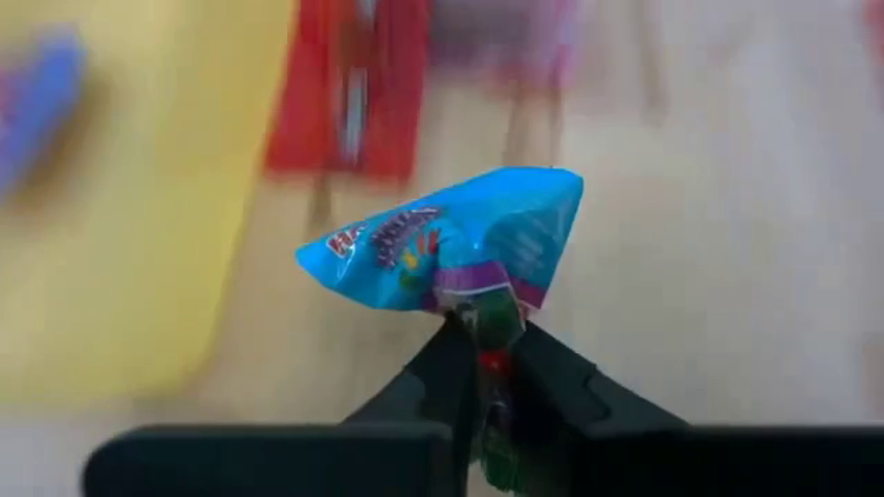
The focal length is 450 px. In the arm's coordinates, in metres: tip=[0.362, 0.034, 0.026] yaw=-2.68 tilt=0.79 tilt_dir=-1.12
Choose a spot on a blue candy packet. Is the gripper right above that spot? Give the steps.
Blue candy packet: pixel (449, 249)
Where the gripper would land: (487, 330)
Error right in the picture ≈ -0.009 m
Error up in the picture ≈ 0.011 m
Picture right, in the arm's axes = (cos(yaw), sin(yaw)) = (cos(-2.68), sin(-2.68)) = (-0.895, -0.445)
Picture up, in the arm's axes = (-sin(yaw), cos(yaw)) = (0.445, -0.895)
Move = error right × picture right + error up × picture up = -0.009 × (-0.895, -0.445) + 0.011 × (0.445, -0.895) = (0.013, -0.006) m
Goal = tip + move = (0.362, 0.034) + (0.013, -0.006) = (0.375, 0.028) m
Distance to move = √(0.013² + (-0.006)²) = 0.014 m
Lined up (within 0.02 m)? 0.014 < 0.02, so yes
